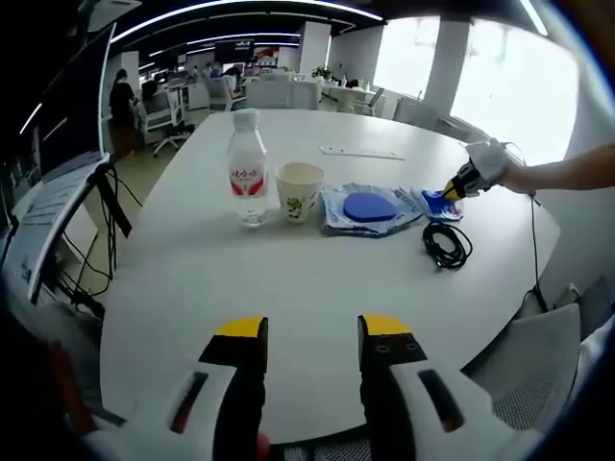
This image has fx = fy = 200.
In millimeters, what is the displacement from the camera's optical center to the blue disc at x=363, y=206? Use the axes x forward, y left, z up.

(364, -92, 41)

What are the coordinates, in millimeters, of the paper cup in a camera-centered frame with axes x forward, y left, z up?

(284, 14, 52)

